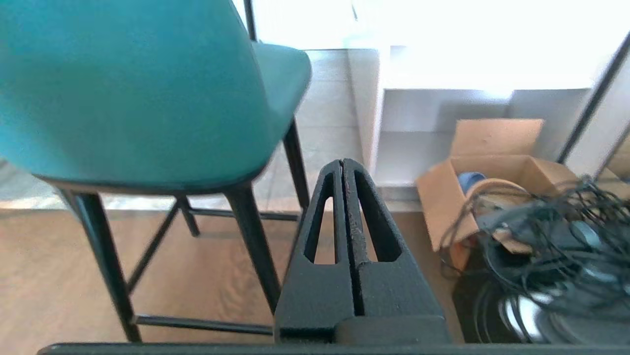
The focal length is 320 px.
Along the camera's viewing axis, the cardboard box near (x=492, y=162) is 965 millimetres out.
Relative to the camera, the surface at (x=561, y=242) sits at a depth of 577 millimetres.
Taking the surface at (x=230, y=136) as the reference, the surface at (x=530, y=197) is farther away by 490 millimetres.
From the viewpoint of this photo, the surface at (x=231, y=330) is 697 millimetres away.
Of the surface at (x=8, y=46) and the surface at (x=424, y=259), nearest the camera position is the surface at (x=8, y=46).
The depth of the surface at (x=104, y=263) is 588 millimetres.
The direct distance between the cardboard box near (x=492, y=162) and the surface at (x=561, y=242) works out to 431 millimetres.
